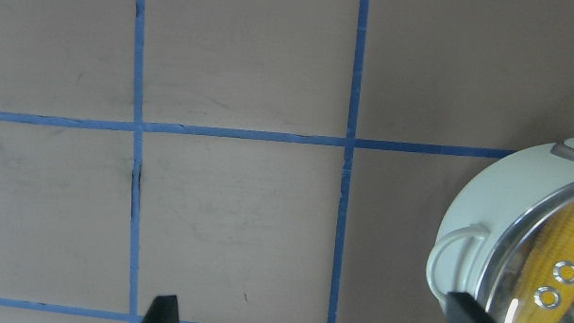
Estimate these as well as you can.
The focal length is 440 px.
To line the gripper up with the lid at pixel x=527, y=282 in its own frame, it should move 225mm to the right and 96mm down.
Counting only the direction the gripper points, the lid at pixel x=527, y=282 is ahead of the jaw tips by 240mm.
